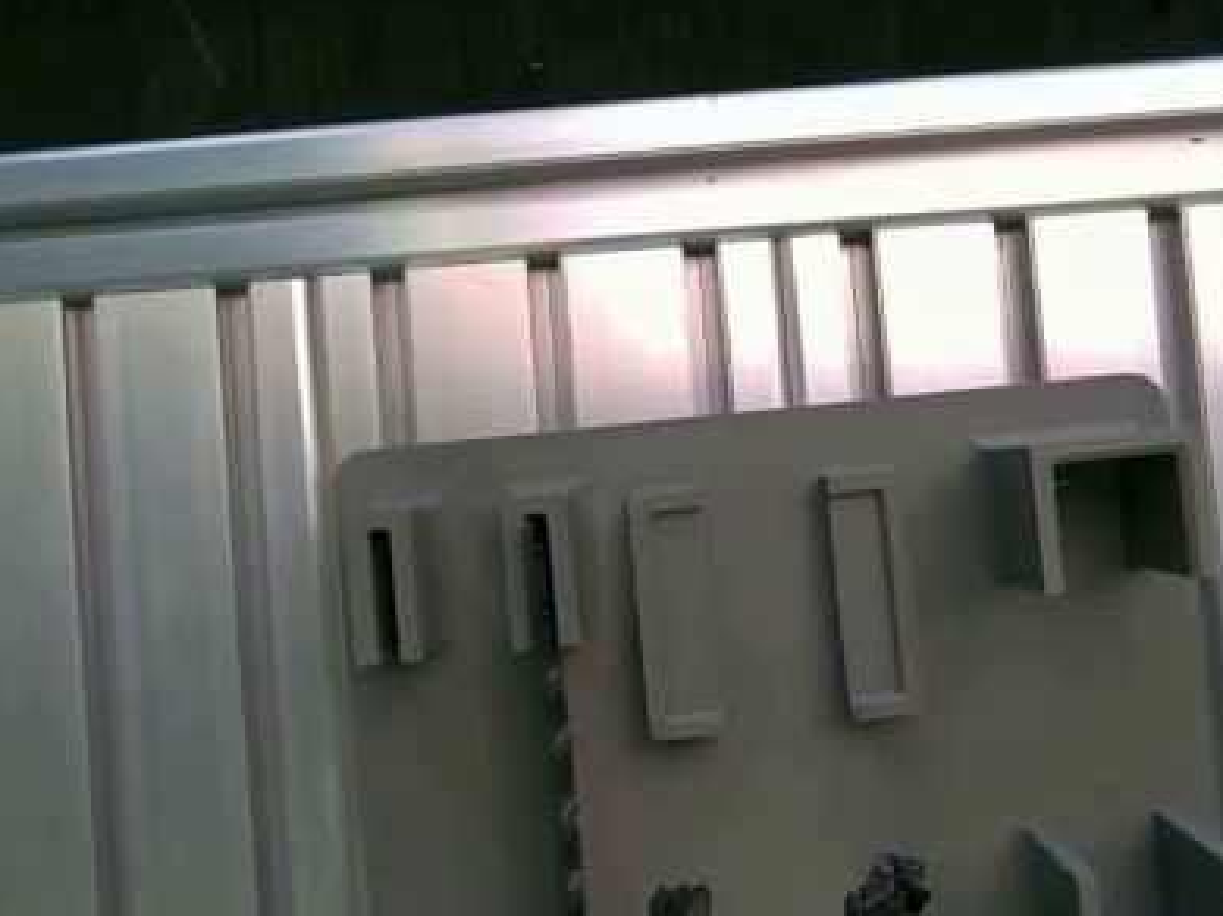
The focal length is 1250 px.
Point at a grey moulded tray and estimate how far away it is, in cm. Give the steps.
Location: (835, 632)
Edge pixels: (366, 818), (1215, 731)
Apparent span = sqrt((1215 - 366)^2 + (818 - 731)^2) = 853 px
Physical span: about 20.9 cm
Distance from the camera = focal length * physical span / apparent span = 1250 * 20.9 / 853 = 30.6 cm
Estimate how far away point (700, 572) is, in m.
0.297
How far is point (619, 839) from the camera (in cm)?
30.2
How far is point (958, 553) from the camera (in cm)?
30.6
